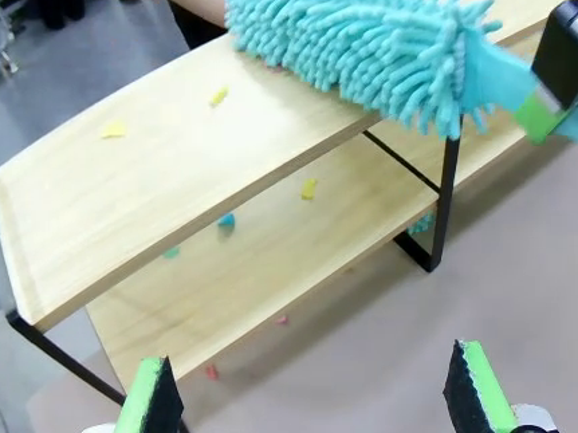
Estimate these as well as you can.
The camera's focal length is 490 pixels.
Seen from the camera, the shelves near <137, 197> lie at a depth of 354 mm.
From the lens, the duster near <364, 38> is about 311 mm away.
The Euclidean distance from the shelves near <137, 197> to the duster near <364, 38> measures 200 mm.
Measured from the camera, the farther of the spot at pixel <195, 255> and the spot at pixel <19, 11> is the spot at pixel <19, 11>.
In this image, the depth of the spot at pixel <256, 89> is roughly 409 mm.
The image puts the spot at pixel <305, 252> at a depth of 516 mm.
The spot at pixel <407, 95> has a depth from the camera of 306 mm.
Relative to the camera, the spot at pixel <533, 327> sits at a depth of 577 mm.
